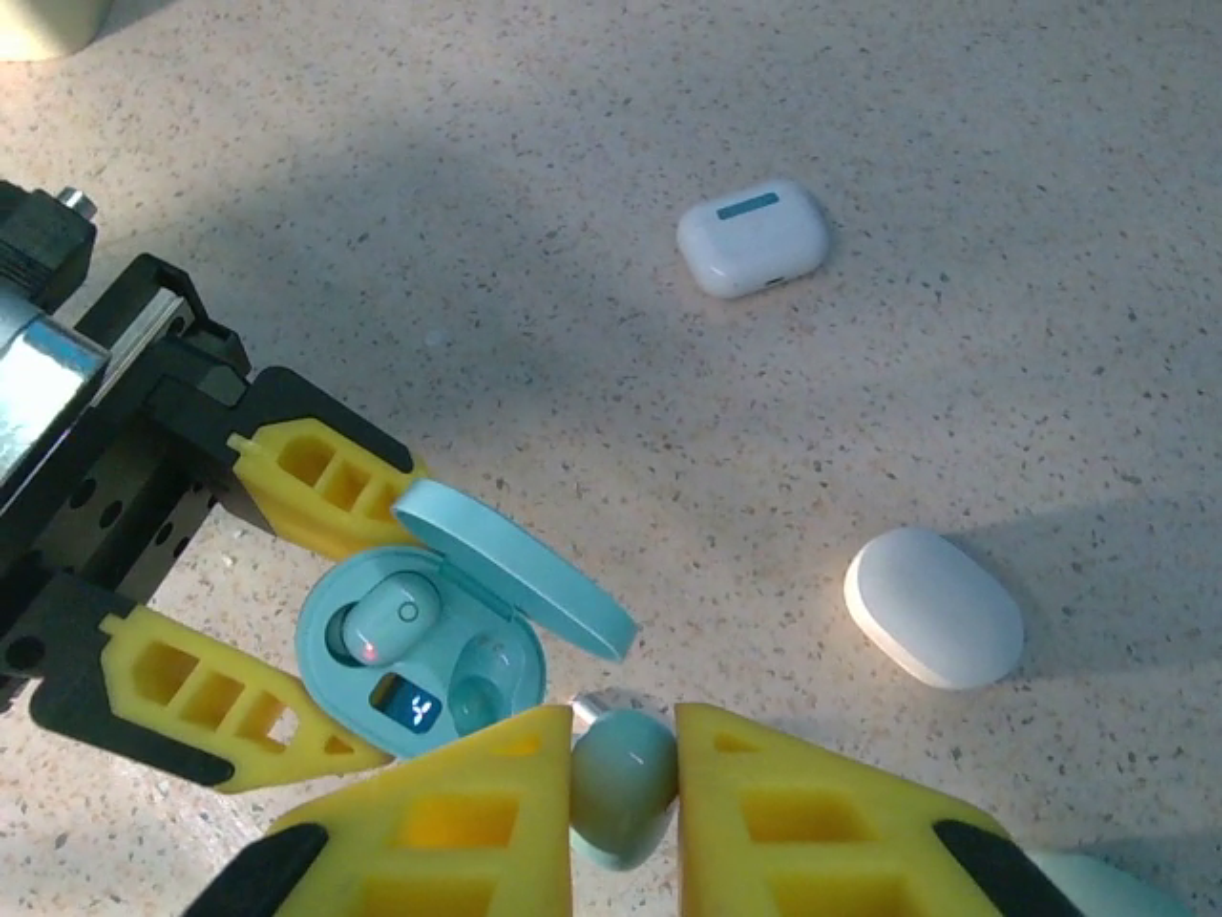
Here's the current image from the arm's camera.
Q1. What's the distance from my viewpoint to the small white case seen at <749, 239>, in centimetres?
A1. The small white case seen at <749, 239> is at a depth of 30.5 cm.

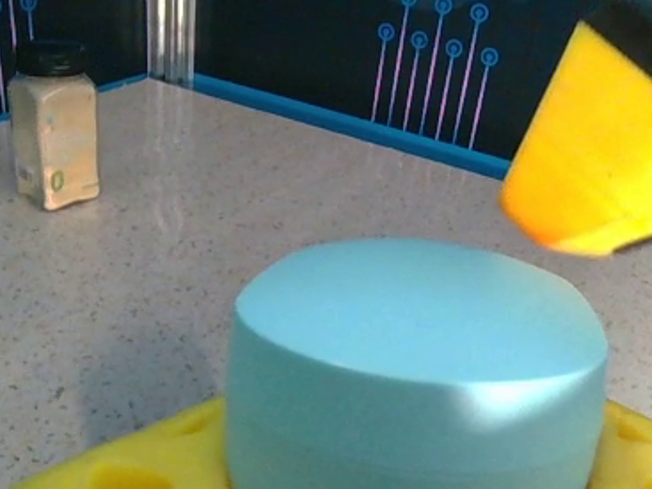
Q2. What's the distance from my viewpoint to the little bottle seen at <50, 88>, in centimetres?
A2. The little bottle seen at <50, 88> is at a depth of 42.8 cm.

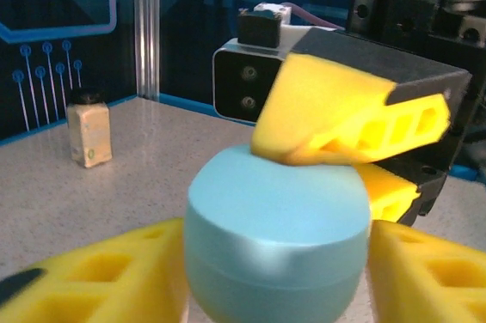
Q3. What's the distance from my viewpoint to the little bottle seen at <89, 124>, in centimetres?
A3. The little bottle seen at <89, 124> is at a depth of 44.0 cm.

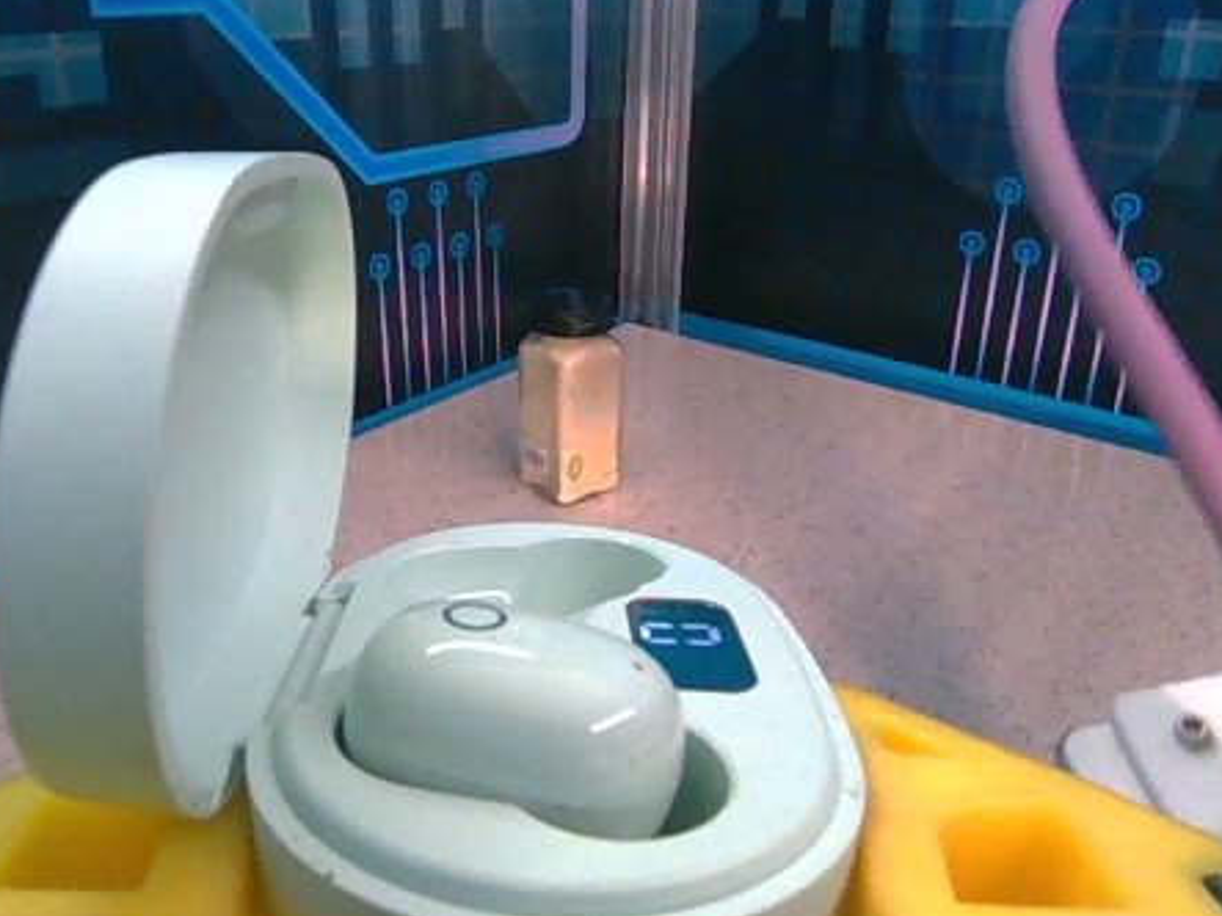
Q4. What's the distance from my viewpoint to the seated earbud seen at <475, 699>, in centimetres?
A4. The seated earbud seen at <475, 699> is at a depth of 6.2 cm.

